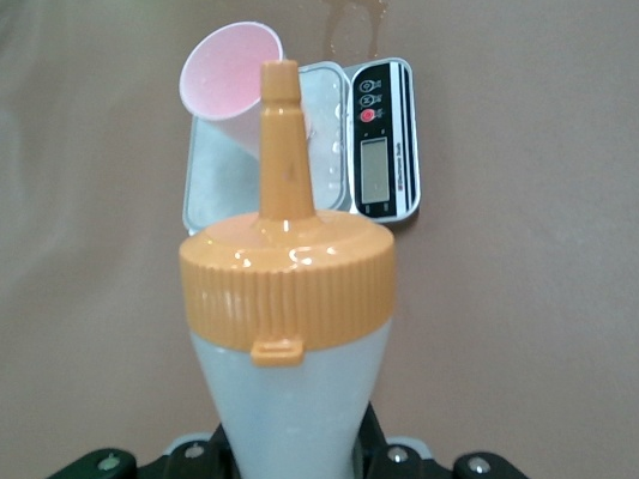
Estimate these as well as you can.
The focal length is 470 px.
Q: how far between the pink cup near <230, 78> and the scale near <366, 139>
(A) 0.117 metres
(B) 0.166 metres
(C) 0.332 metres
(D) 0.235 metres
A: A
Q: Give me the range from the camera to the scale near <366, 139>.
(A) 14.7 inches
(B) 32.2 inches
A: A
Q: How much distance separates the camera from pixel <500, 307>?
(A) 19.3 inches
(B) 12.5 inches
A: B
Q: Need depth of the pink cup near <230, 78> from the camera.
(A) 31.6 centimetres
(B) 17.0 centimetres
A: A
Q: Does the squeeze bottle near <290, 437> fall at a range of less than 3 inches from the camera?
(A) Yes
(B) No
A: B
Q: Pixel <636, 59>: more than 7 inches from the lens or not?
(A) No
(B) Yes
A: B
